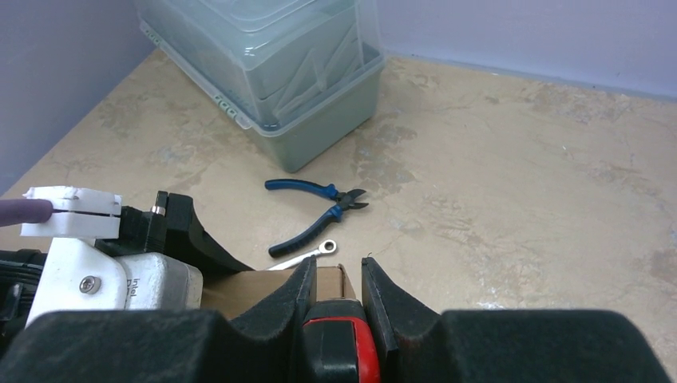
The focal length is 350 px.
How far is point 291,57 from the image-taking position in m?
0.39

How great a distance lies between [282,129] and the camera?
428 mm

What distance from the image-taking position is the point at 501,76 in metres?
0.60

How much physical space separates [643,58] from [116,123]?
896mm

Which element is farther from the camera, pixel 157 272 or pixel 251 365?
pixel 157 272

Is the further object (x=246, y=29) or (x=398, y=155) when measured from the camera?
(x=398, y=155)

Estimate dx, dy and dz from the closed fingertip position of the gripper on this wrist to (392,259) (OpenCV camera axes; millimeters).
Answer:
(62, 54, 293)

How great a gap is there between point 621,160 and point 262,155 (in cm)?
53.2

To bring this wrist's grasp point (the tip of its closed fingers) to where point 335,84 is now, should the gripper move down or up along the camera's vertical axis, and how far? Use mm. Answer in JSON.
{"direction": "up", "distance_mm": 171}

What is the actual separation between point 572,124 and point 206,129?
59.5 cm

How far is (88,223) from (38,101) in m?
0.68

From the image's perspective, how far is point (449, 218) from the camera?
1.526 ft

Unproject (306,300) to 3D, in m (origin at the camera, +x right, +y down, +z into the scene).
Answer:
(-0.012, 0.031, 0.103)

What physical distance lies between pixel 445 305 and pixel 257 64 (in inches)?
13.51

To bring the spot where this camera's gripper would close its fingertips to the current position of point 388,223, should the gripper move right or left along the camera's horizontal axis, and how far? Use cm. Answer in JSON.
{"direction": "right", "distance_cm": 6.1}

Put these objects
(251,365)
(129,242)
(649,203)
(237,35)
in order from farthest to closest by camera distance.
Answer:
(649,203)
(237,35)
(129,242)
(251,365)

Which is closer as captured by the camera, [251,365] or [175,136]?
[251,365]

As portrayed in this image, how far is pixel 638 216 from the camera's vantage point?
1.453ft

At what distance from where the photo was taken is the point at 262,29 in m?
0.37

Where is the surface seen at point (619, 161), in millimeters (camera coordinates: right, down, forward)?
(393, -50, 490)

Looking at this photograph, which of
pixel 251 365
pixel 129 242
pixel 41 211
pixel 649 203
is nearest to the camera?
pixel 251 365

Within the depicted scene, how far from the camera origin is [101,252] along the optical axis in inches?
4.53

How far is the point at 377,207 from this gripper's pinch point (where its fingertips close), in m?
0.34

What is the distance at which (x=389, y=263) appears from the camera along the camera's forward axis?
439 millimetres

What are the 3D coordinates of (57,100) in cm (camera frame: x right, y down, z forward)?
(-51.0, -17.1, 60.7)

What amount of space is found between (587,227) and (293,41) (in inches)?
16.86

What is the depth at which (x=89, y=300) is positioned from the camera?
10.9 cm
